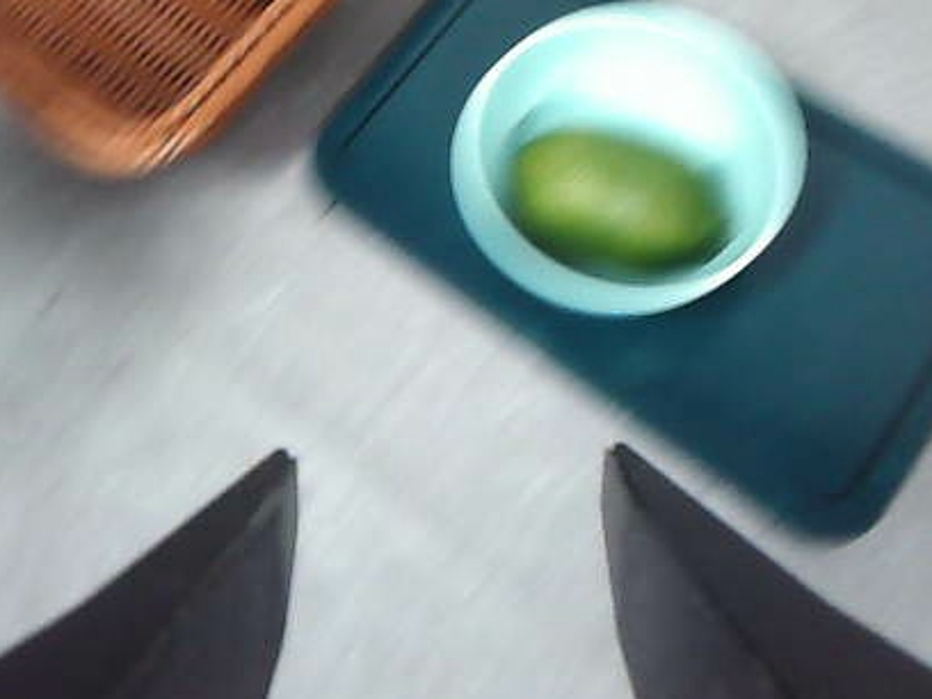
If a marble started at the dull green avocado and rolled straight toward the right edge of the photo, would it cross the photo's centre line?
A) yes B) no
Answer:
B
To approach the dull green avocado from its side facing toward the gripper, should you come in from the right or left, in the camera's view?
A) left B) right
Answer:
A
